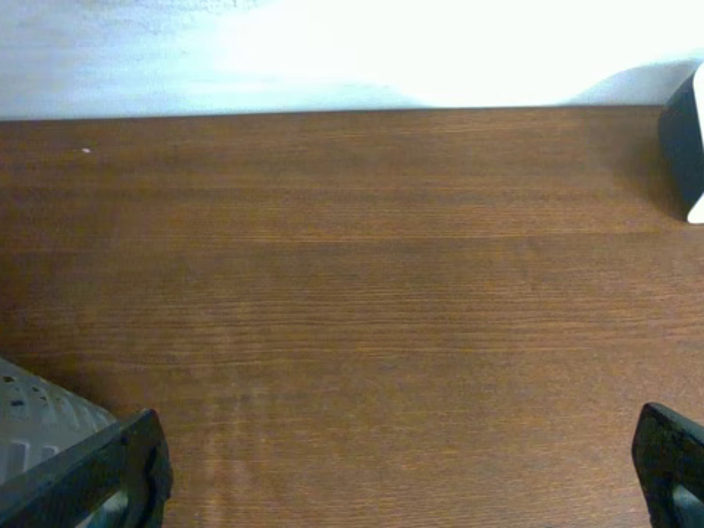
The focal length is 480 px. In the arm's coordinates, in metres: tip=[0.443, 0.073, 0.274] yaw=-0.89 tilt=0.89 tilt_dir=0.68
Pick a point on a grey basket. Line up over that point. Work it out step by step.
Grey basket: pixel (9, 418)
Spot straight below the gripper: (397, 472)
Error right in the image: about -0.179 m
Error up in the image: about 0.015 m
Image right, in the arm's axes = (cos(yaw), sin(yaw)) = (cos(-0.89), sin(-0.89)) = (0.629, -0.777)
Image up, in the arm's axes = (-sin(yaw), cos(yaw)) = (0.777, 0.629)
Move = error right * image right + error up * image up = -0.179 * (0.629, -0.777) + 0.015 * (0.777, 0.629) = (-0.101, 0.149) m
Target = tip + move = (0.443, 0.073) + (-0.101, 0.149) = (0.342, 0.222) m
Distance to move = sqrt((-0.101)^2 + 0.149^2) = 0.180 m
Lined up to begin with (within 0.02 m)? 0.180 >= 0.02, so no
